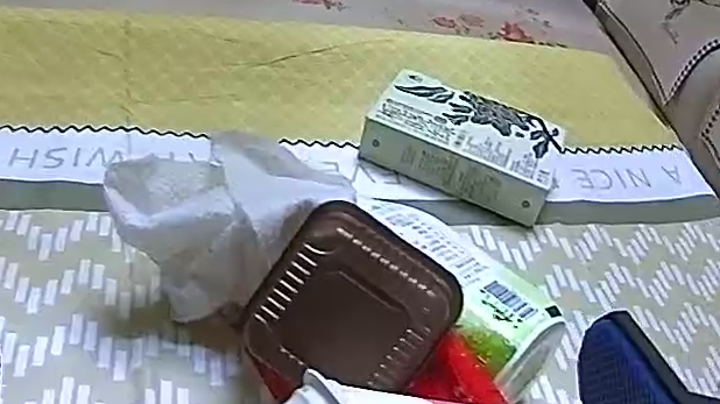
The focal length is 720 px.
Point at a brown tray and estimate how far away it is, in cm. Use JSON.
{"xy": [351, 300], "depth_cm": 24.3}
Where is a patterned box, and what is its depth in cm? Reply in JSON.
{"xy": [461, 144], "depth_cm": 41.3}
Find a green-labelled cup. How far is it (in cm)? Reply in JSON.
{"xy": [502, 300], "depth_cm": 27.6}
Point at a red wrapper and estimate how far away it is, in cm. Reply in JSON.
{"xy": [454, 375], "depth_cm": 25.9}
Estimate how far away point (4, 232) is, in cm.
33.9
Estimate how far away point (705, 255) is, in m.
0.406
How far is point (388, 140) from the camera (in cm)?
42.4
